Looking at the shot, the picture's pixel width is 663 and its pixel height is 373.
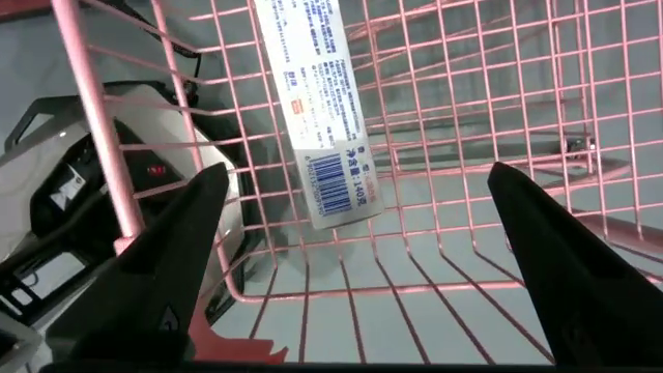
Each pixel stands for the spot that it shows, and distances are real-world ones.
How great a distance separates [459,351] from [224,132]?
822mm

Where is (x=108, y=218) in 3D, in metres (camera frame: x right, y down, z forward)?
(-0.461, 0.065, 0.739)

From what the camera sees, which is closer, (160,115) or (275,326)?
(160,115)

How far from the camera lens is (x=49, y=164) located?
737 mm

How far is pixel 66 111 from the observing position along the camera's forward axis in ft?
2.35

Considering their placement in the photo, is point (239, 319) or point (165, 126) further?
point (239, 319)

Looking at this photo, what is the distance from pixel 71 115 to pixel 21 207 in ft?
0.81

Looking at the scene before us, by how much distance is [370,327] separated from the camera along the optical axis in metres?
0.91

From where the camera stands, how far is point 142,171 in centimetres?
71.2

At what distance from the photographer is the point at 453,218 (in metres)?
0.82

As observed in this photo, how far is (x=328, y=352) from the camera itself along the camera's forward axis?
3.087 ft

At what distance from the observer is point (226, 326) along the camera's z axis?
37.11 inches

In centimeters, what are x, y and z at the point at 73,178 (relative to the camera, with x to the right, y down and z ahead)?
(-55.5, -2.1, 76.4)

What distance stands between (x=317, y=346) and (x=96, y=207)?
64.7 centimetres

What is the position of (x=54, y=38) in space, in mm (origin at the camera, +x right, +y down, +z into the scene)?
(-705, -395, 907)

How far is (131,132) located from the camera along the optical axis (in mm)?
707

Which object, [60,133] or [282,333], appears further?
[282,333]

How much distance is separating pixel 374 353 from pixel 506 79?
765mm

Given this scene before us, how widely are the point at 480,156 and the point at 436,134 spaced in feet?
0.37

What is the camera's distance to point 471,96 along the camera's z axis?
78.5cm

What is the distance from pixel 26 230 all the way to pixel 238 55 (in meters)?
0.62
